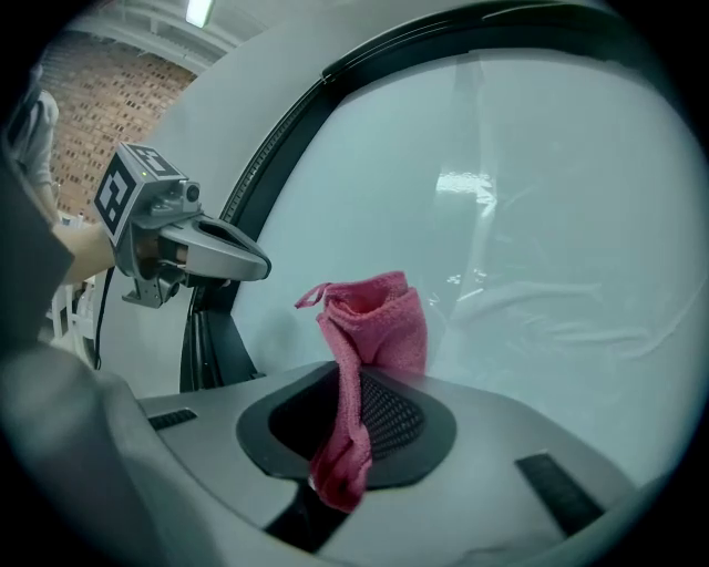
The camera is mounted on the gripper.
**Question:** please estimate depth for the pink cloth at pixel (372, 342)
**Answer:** Approximately 105 mm.

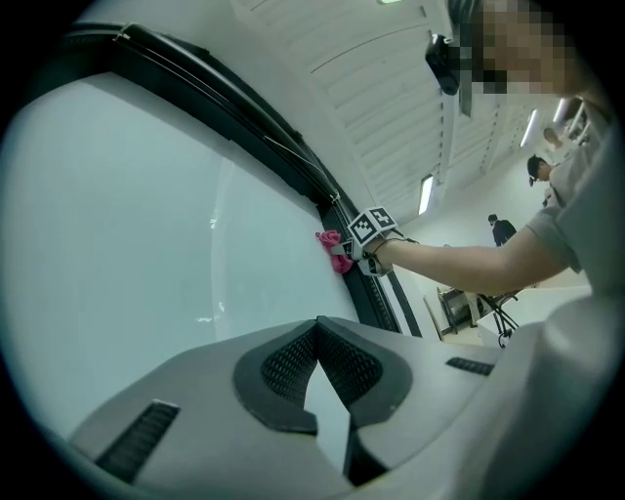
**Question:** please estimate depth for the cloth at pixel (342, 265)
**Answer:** Approximately 444 mm.

